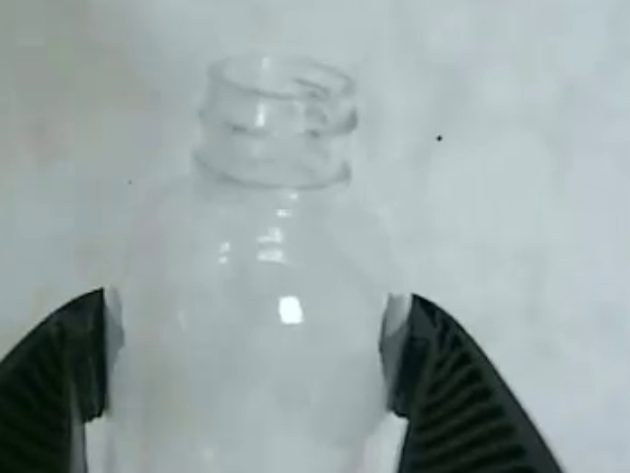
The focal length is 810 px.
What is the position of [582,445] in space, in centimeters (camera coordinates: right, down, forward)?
(6.6, 5.2, 20.8)

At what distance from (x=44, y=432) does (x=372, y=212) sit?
0.336 feet

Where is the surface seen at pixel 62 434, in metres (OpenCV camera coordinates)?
(-0.032, 0.025, 0.100)

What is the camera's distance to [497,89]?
0.179 meters

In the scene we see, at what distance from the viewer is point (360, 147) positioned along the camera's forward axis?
0.181 m

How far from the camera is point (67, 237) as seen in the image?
0.606 ft

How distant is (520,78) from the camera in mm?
178

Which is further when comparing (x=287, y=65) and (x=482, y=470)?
(x=287, y=65)

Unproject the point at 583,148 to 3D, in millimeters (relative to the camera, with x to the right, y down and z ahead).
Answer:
(59, -19, 184)

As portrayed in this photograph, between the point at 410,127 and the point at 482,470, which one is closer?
the point at 482,470

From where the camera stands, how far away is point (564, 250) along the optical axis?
0.191 meters

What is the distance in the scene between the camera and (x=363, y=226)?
7.34 inches

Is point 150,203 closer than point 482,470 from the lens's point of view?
No

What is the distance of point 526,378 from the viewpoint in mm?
201

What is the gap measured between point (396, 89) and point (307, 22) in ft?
0.078

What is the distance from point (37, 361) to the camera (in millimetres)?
111

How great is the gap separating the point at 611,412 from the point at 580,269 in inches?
1.53

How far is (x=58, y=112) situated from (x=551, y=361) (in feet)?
0.423

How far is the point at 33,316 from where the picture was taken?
0.624 ft

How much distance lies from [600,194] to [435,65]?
48 mm

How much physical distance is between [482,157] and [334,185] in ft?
0.109
